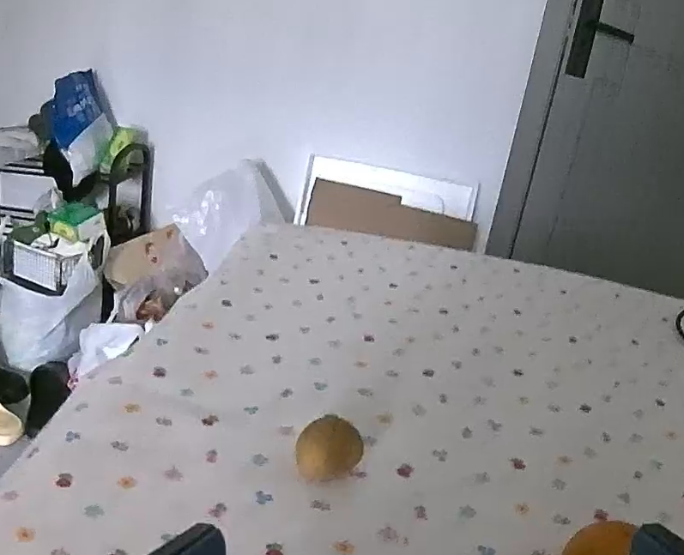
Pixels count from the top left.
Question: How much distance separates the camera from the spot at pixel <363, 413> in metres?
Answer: 0.299 m.

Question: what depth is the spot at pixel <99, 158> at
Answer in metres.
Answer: 1.659 m.

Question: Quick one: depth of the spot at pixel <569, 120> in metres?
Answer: 1.575 m.

